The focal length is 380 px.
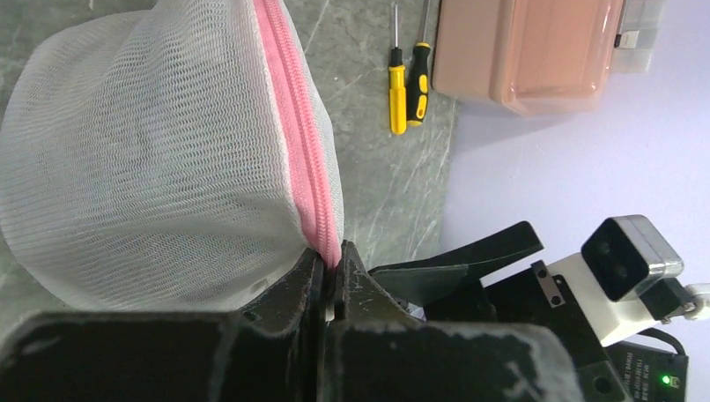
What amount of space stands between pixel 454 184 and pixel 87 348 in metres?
0.756

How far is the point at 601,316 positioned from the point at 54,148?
0.298 m

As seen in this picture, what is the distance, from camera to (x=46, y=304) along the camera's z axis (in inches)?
7.59

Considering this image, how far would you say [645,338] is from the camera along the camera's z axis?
0.949ft

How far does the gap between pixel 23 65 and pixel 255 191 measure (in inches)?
5.52

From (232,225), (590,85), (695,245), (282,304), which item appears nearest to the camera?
(282,304)

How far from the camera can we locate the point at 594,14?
43.0 cm

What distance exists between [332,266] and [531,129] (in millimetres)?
662

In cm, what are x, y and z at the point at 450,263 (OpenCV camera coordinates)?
(6.3, 4.1, 25.2)

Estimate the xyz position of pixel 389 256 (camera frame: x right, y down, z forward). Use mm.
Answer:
(50, 79, 544)

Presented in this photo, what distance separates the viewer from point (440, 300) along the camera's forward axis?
285 mm

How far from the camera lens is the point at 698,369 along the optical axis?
56.5 centimetres

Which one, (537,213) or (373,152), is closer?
(373,152)

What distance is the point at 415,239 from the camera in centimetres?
61.7

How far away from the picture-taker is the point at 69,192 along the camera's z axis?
0.464 feet

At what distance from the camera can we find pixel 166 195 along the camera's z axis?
129mm

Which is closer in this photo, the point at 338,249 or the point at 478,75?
the point at 338,249

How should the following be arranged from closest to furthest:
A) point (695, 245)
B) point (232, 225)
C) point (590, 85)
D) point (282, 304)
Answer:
point (282, 304) < point (232, 225) < point (590, 85) < point (695, 245)

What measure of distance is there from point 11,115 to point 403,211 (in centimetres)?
45.6

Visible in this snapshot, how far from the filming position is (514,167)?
693 mm

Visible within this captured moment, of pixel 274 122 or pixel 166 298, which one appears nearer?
pixel 274 122

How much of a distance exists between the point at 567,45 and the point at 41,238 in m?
0.518

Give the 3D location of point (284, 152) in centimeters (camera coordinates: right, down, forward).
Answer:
(-2.2, -1.5, 11.8)
